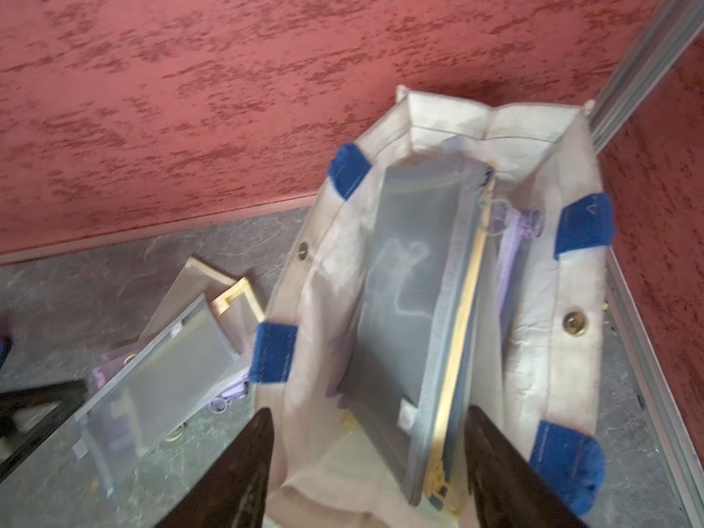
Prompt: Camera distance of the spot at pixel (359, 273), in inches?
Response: 12.0

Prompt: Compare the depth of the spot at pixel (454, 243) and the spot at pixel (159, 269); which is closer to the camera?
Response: spot at pixel (454, 243)

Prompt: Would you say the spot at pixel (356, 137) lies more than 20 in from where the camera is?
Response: no

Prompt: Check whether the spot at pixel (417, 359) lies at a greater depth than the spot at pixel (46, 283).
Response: no

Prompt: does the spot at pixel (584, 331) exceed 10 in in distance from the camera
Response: no

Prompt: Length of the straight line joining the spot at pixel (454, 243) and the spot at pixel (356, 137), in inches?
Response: 10.4

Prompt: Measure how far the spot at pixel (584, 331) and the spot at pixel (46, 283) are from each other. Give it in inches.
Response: 31.3

